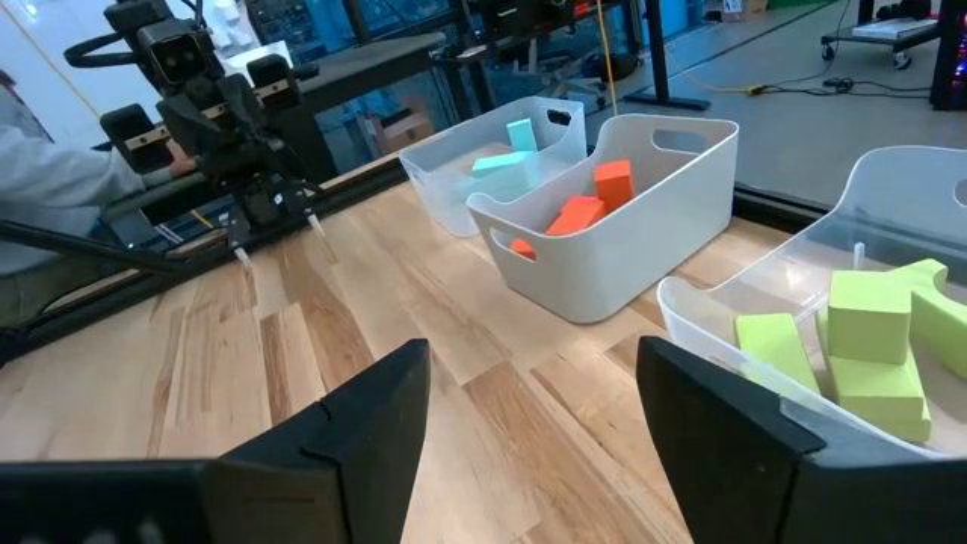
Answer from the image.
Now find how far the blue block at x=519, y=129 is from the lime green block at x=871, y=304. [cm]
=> Approx. 46.3 centimetres
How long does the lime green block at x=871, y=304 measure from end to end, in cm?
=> Approx. 4.2 centimetres
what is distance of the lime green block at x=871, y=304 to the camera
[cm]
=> Approx. 21.7 centimetres
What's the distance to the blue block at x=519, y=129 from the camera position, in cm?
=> Approx. 61.5 centimetres
